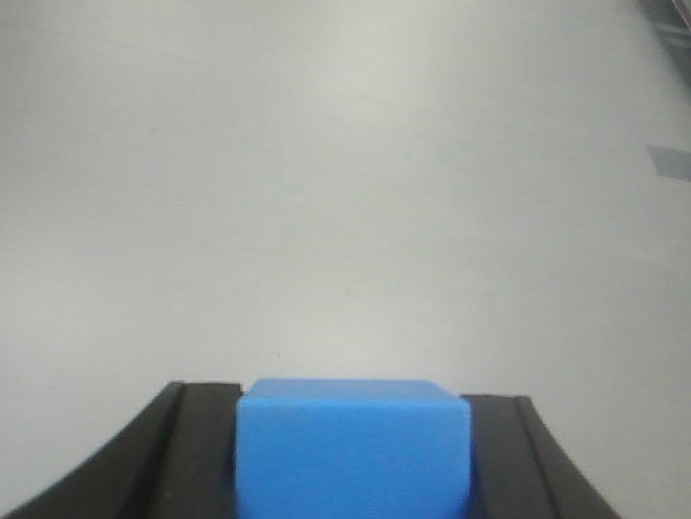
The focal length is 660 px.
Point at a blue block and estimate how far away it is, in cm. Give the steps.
Pixel: (353, 468)
Endpoints: (238, 510), (463, 512)
Size in pixels = sqrt((463 - 238)**2 + (512 - 510)**2) = 225 px
True size ~ 3.2 cm
Depth = focal length * true size / size in pixels = 660 * 3.2 / 225 = 9.4 cm
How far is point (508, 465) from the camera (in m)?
0.09
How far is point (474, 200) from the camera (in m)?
1.66
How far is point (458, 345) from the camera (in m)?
1.33
